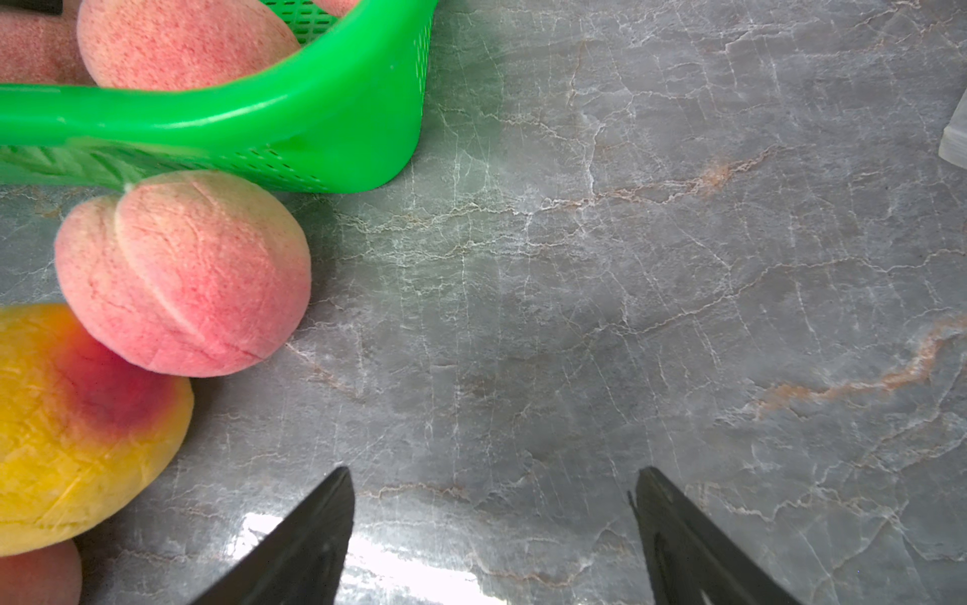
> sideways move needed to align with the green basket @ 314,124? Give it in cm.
It's 5 cm to the left.
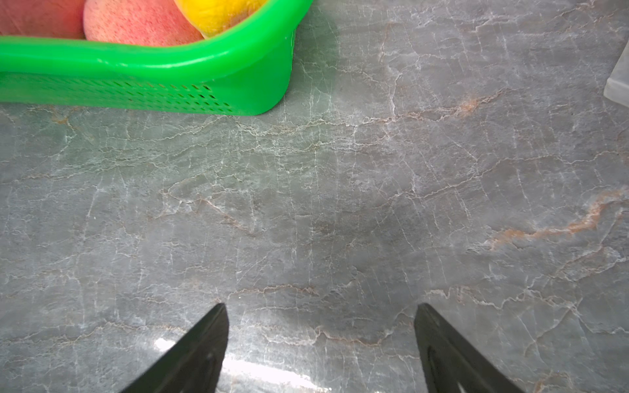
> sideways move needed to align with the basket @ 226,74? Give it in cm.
It's 4 cm to the left.
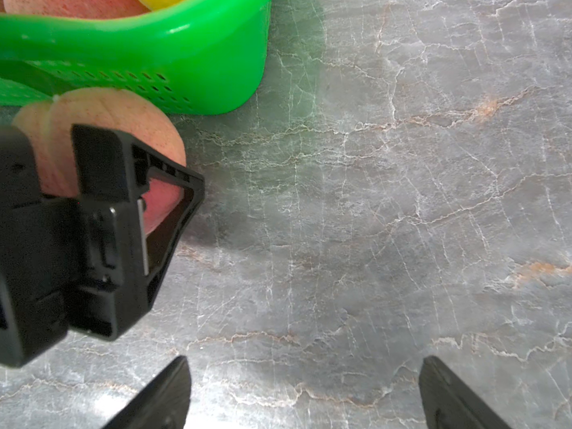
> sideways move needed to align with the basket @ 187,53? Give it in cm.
It's 4 cm to the left.
